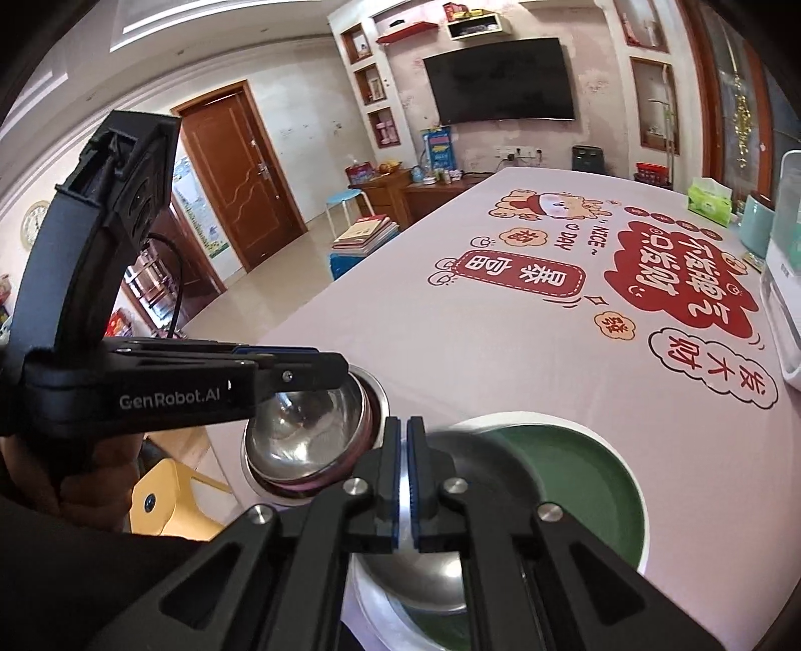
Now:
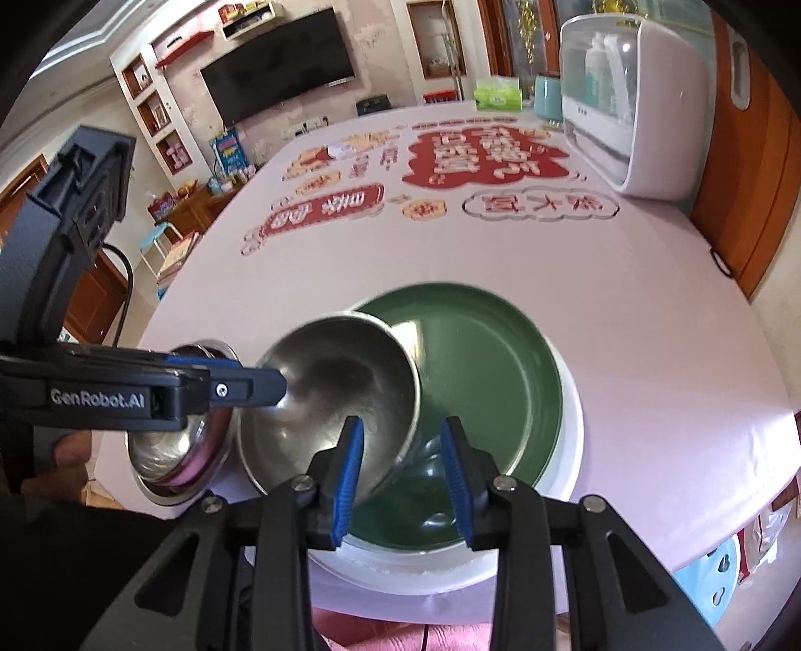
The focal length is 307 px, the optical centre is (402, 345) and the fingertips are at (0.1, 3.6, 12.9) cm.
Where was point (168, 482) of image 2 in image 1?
[281, 484]
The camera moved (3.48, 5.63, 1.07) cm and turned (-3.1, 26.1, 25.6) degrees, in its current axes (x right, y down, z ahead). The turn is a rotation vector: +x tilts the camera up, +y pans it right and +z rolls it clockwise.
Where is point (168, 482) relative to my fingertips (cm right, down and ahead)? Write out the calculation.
In image 1: (281, 484)
Lens distortion: too large to triangulate
Estimated depth ~ 14.6 cm
Right of the camera ~ -15.7 cm
Down from the camera ~ 9.2 cm
From the fingertips = (right, down, depth) - fingertips = (-15.7, 9.2, 14.6) - (0.1, 3.6, 12.9) = (-15.8, 5.6, 1.7) cm
Between the fingers? no
